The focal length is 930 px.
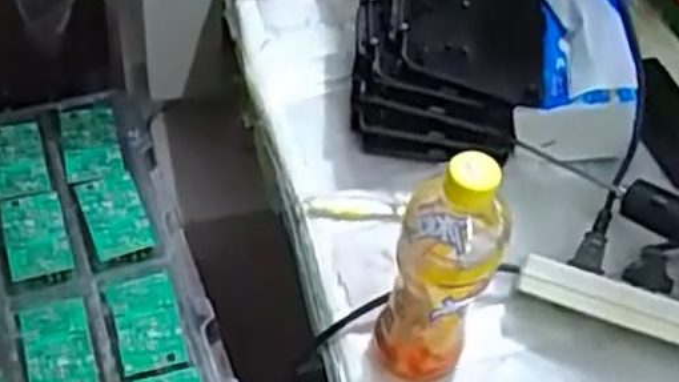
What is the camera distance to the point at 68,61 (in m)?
1.31

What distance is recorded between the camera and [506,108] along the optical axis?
2.596ft

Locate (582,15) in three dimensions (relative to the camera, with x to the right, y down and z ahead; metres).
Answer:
(0.198, -0.144, 0.777)

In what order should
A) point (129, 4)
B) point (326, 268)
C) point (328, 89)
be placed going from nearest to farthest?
point (326, 268)
point (328, 89)
point (129, 4)

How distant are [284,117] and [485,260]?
31.5 cm

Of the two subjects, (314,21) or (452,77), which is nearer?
(452,77)

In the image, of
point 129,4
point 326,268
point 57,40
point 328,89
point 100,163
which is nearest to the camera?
point 326,268

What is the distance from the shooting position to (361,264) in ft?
2.49

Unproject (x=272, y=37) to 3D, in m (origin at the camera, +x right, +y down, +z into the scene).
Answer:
(-0.066, -0.150, 0.902)

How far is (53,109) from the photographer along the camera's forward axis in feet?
3.29

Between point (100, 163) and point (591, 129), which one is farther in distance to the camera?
point (100, 163)

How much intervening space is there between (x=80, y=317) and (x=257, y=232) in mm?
336

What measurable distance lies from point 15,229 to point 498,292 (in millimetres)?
482

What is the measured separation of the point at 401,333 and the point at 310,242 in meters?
0.16

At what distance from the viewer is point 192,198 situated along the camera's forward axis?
1291 millimetres

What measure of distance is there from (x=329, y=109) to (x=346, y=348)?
0.23m

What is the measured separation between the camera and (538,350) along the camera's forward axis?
2.388 ft

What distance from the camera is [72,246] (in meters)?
0.91

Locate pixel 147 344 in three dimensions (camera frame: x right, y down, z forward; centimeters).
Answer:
(-17.8, 14.2, 85.3)

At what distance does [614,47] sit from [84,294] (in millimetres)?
524

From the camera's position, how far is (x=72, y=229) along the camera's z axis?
92.3 cm

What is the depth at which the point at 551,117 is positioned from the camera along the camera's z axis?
0.79 meters
